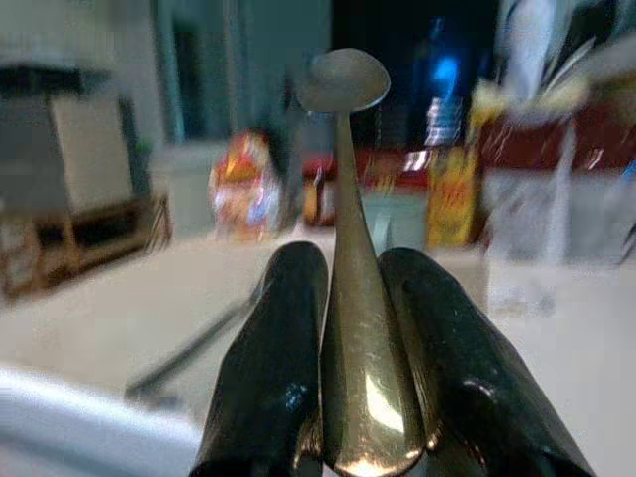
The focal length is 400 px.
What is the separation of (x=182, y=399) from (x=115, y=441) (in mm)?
45

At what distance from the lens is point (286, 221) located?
2.029 feet

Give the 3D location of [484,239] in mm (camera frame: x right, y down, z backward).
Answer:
(200, 5, -485)

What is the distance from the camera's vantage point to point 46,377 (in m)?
0.268

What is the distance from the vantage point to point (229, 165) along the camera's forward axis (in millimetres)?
577

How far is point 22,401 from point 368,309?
27.8 cm

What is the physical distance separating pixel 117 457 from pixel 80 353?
9.2cm

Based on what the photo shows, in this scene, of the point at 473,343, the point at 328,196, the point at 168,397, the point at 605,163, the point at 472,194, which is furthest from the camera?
the point at 328,196

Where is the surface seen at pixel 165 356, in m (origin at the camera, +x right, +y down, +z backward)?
(-0.106, 0.084, -0.281)

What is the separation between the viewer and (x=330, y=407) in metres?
0.071

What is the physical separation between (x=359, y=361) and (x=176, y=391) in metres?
0.202

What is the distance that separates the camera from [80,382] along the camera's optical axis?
0.260 metres

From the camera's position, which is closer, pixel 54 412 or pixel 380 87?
pixel 380 87

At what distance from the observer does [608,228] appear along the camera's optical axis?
0.420m

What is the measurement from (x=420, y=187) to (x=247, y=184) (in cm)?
24.4

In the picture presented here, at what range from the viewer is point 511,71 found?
640mm

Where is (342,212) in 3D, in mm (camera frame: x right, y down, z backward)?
(6, -6, -106)

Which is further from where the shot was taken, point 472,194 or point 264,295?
point 472,194

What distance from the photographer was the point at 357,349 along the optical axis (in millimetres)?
76

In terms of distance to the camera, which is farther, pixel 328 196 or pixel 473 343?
pixel 328 196

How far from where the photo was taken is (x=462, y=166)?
47.5 centimetres

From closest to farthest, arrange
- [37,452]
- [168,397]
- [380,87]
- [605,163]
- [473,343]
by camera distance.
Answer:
[473,343]
[380,87]
[168,397]
[37,452]
[605,163]

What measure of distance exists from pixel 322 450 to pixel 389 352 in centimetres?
2.0
